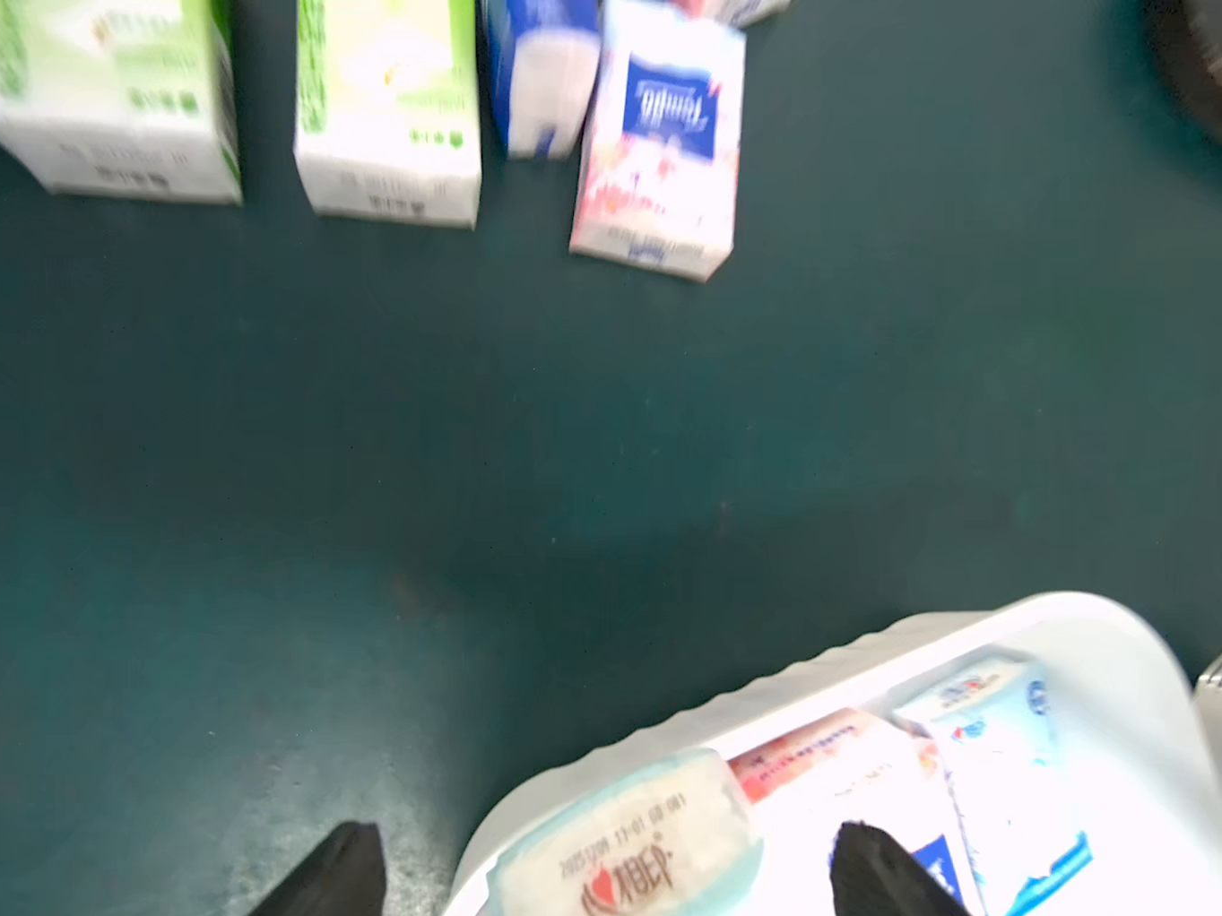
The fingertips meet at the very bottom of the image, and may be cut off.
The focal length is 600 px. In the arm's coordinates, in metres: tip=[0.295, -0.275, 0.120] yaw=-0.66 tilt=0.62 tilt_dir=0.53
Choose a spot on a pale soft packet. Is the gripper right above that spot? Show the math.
Pale soft packet: at (627, 874)
Spot straight below the gripper: (528, 719)
Error right in the picture ≈ 0.011 m
Error up in the picture ≈ -0.016 m
Picture right, in the arm's axes = (cos(yaw), sin(yaw)) = (cos(-0.66), sin(-0.66)) = (0.790, -0.613)
Picture up, in the arm's axes = (-sin(yaw), cos(yaw)) = (0.613, 0.790)
Move = error right × picture right + error up × picture up = 0.011 × (0.790, -0.613) + (-0.016) × (0.613, 0.790) = (-0.001, -0.019) m
Goal = tip + move = (0.295, -0.275) + (-0.001, -0.019) = (0.294, -0.294) m
Length of the move = √((-0.001)² + (-0.019)²) = 0.019 m
Lined up (within 0.02 m)? 0.019 < 0.02, so yes
